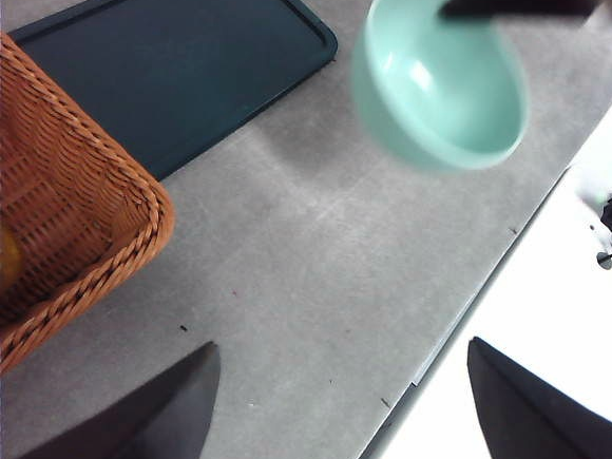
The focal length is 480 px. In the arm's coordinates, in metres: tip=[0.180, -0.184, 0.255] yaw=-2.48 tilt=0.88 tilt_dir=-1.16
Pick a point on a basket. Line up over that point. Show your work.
Basket: at (85, 211)
Spot straight below the gripper: (252, 440)
Gap right in the picture ≈ -0.128 m
Gap up in the picture ≈ 0.143 m
Picture right, in the arm's axes = (cos(yaw), sin(yaw)) = (cos(-2.48), sin(-2.48)) = (-0.789, -0.614)
Picture up, in the arm's axes = (-sin(yaw), cos(yaw)) = (0.614, -0.789)
Move = gap right * picture right + gap up * picture up = -0.128 * (-0.789, -0.614) + 0.143 * (0.614, -0.789) = (0.189, -0.034) m
Target = tip + move = (0.180, -0.184) + (0.189, -0.034) = (0.369, -0.218) m
Length of the move = sqrt(0.189^2 + (-0.034)^2) = 0.192 m
Already lined up (within 0.02 m)? 0.192 >= 0.02, so no
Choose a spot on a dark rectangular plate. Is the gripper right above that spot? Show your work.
Dark rectangular plate: at (172, 63)
Spot straight below the gripper: (252, 440)
Gap right in the picture ≈ -0.094 m
Gap up in the picture ≈ 0.296 m
Picture right, in the arm's axes = (cos(yaw), sin(yaw)) = (cos(-2.48), sin(-2.48)) = (-0.789, -0.614)
Picture up, in the arm's axes = (-sin(yaw), cos(yaw)) = (0.614, -0.789)
Move = gap right * picture right + gap up * picture up = -0.094 * (-0.789, -0.614) + 0.296 * (0.614, -0.789) = (0.256, -0.176) m
Target = tip + move = (0.180, -0.184) + (0.256, -0.176) = (0.436, -0.360) m
Length of the move = sqrt(0.256^2 + (-0.176)^2) = 0.311 m
Lined up (within 0.02 m)? 0.311 >= 0.02, so no
